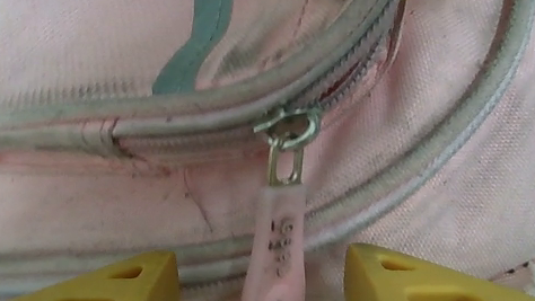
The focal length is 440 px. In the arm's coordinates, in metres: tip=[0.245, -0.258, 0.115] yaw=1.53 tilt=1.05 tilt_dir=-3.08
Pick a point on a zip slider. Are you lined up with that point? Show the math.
Zip slider: pixel (274, 288)
Where the gripper would land if it went straight down: (257, 264)
Gap right in the picture ≈ 0.004 m
Gap up in the picture ≈ -0.006 m
Picture right, in the arm's axes = (cos(yaw), sin(yaw)) = (cos(1.53), sin(1.53)) = (0.041, 0.999)
Picture up, in the arm's axes = (-sin(yaw), cos(yaw)) = (-0.999, 0.041)
Move = gap right × picture right + gap up × picture up = 0.004 × (0.041, 0.999) + (-0.006) × (-0.999, 0.041) = (0.006, 0.004) m
Target = tip + move = (0.245, -0.258) + (0.006, 0.004) = (0.251, -0.254) m
Distance to move = √(0.006² + 0.004²) = 0.007 m
Lined up (within 0.02 m)? 0.007 < 0.02, so yes
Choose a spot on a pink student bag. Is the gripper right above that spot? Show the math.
Pink student bag: pixel (234, 83)
Where the gripper would land if it went straight down: (257, 264)
Gap right in the picture ≈ 0.001 m
Gap up in the picture ≈ 0.028 m
Picture right, in the arm's axes = (cos(yaw), sin(yaw)) = (cos(1.53), sin(1.53)) = (0.041, 0.999)
Picture up, in the arm's axes = (-sin(yaw), cos(yaw)) = (-0.999, 0.041)
Move = gap right × picture right + gap up × picture up = 0.001 × (0.041, 0.999) + 0.028 × (-0.999, 0.041) = (-0.028, 0.002) m
Target = tip + move = (0.245, -0.258) + (-0.028, 0.002) = (0.217, -0.256) m
Distance to move = √((-0.028)² + 0.002²) = 0.028 m
Lined up (within 0.02 m)? 0.028 ≥ 0.02, so no
